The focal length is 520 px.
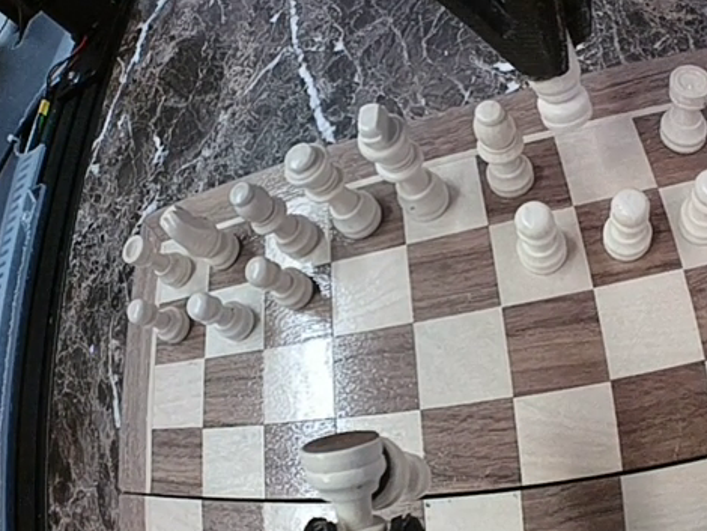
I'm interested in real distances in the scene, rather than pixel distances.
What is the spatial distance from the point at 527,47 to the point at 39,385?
1.115ft

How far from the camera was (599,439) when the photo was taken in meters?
0.134

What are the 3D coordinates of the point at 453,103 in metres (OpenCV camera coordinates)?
(0.046, -0.076, 0.230)

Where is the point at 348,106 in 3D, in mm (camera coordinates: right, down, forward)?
(-3, -82, 257)

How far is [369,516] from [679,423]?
10.1 centimetres

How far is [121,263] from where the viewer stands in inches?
11.63

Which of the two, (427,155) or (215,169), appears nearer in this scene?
(427,155)

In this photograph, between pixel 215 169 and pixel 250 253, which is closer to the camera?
pixel 250 253

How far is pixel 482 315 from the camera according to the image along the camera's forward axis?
0.164 meters

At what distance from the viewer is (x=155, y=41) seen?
1.258 feet

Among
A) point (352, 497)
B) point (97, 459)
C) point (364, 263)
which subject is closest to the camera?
point (352, 497)

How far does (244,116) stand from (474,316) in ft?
0.634

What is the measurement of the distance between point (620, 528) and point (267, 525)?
120 mm

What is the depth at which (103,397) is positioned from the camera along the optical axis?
26.5cm

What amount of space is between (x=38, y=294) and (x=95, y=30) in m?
0.272

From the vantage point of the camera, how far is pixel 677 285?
5.45 inches

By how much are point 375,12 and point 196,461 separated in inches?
9.94

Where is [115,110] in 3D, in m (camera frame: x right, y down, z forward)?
(-0.189, -0.124, 0.369)

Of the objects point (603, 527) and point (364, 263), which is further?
point (364, 263)

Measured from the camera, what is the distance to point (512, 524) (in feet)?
0.446

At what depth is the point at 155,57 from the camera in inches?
14.63

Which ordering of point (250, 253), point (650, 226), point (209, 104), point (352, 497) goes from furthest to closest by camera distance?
point (209, 104), point (250, 253), point (650, 226), point (352, 497)

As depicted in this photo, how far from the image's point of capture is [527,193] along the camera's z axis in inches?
6.77
